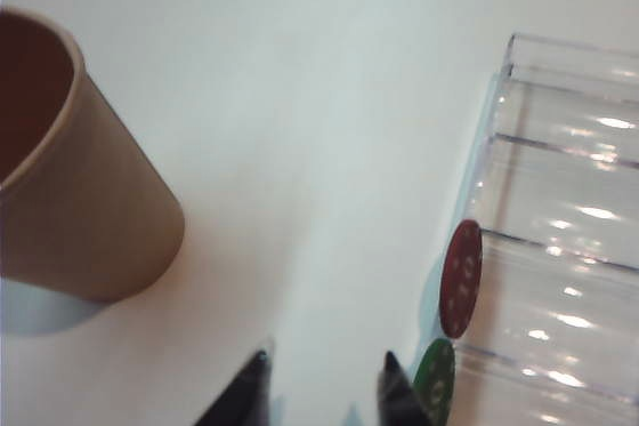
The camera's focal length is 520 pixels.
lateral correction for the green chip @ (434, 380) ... right
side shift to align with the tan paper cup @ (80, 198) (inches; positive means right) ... -2.8
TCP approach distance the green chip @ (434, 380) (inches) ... 1.4
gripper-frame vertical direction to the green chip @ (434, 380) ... down
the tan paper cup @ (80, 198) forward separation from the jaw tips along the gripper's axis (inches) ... 2.1
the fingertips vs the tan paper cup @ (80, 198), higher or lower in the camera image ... lower
